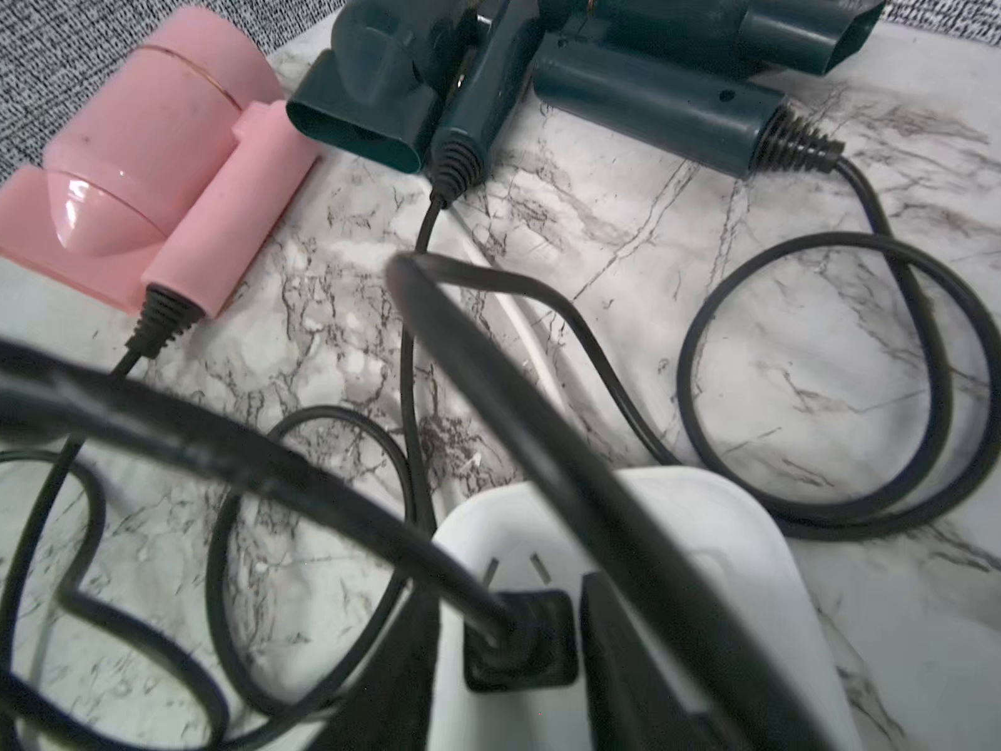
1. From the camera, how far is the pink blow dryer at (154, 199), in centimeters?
21.0 centimeters.
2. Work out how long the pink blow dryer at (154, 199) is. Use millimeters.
156 millimeters.
